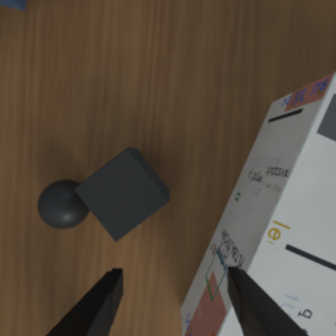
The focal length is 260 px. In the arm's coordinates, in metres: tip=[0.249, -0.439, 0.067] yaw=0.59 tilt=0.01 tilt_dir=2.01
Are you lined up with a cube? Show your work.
Cube: pixel (123, 193)
Going straight down, the gripper lands at: (174, 225)
Error right in the image ≈ -0.036 m
Error up in the image ≈ 0.036 m
Image right, in the arm's axes = (cos(yaw), sin(yaw)) = (cos(0.59), sin(0.59)) = (0.831, 0.556)
Image up, in the arm's axes = (-sin(yaw), cos(yaw)) = (-0.556, 0.831)
Move = error right * image right + error up * image up = -0.036 * (0.831, 0.556) + 0.036 * (-0.556, 0.831) = (-0.050, 0.010) m
Target = tip + move = (0.249, -0.439) + (-0.050, 0.010) = (0.199, -0.429) m
Length of the move = sqrt((-0.050)^2 + 0.010^2) = 0.051 m
Lined up (within 0.02 m)? 0.051 >= 0.02, so no
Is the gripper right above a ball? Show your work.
Ball: pixel (61, 205)
Going straight down, the gripper lands at: (174, 225)
Error right in the image ≈ -0.084 m
Error up in the image ≈ 0.026 m
Image right, in the arm's axes = (cos(yaw), sin(yaw)) = (cos(0.59), sin(0.59)) = (0.831, 0.556)
Image up, in the arm's axes = (-sin(yaw), cos(yaw)) = (-0.556, 0.831)
Move = error right * image right + error up * image up = -0.084 * (0.831, 0.556) + 0.026 * (-0.556, 0.831) = (-0.084, -0.025) m
Target = tip + move = (0.249, -0.439) + (-0.084, -0.025) = (0.165, -0.464) m
Length of the move = sqrt((-0.084)^2 + (-0.025)^2) = 0.088 m
Lined up (within 0.02 m)? 0.088 >= 0.02, so no
